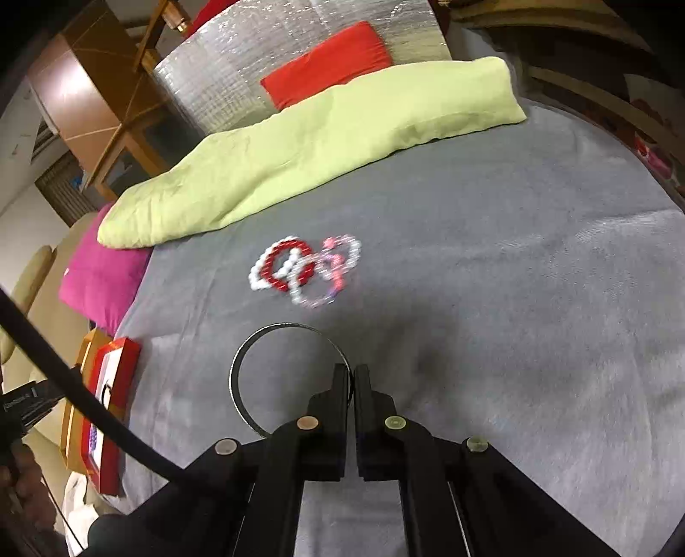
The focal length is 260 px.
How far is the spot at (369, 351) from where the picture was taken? 166 mm
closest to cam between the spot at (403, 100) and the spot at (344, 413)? The spot at (344, 413)
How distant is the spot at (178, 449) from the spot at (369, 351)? 207 mm
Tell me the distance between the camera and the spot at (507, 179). 200 mm
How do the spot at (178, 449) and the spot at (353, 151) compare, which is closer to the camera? The spot at (178, 449)
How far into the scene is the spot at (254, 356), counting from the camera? 205 mm
